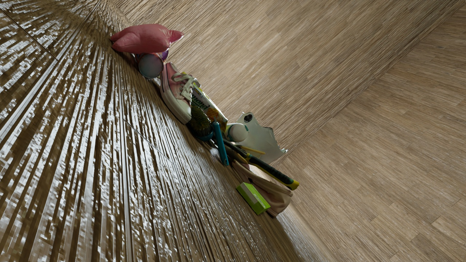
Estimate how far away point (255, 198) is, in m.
0.87
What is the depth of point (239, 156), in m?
1.16
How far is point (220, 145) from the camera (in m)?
0.91
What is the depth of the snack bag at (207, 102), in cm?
113.4
